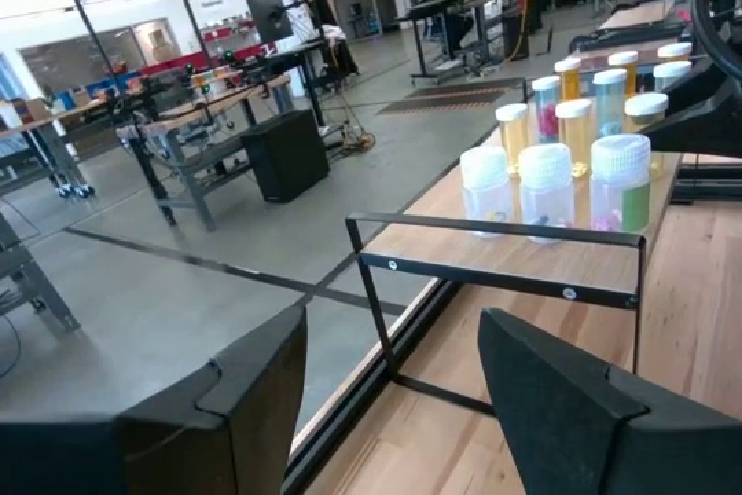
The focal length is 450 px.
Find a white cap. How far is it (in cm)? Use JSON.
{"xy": [546, 158], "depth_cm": 28.2}
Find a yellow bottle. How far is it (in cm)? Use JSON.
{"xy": [623, 61], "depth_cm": 44.5}
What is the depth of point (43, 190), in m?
4.63
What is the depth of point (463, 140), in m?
3.38
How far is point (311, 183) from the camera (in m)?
3.38
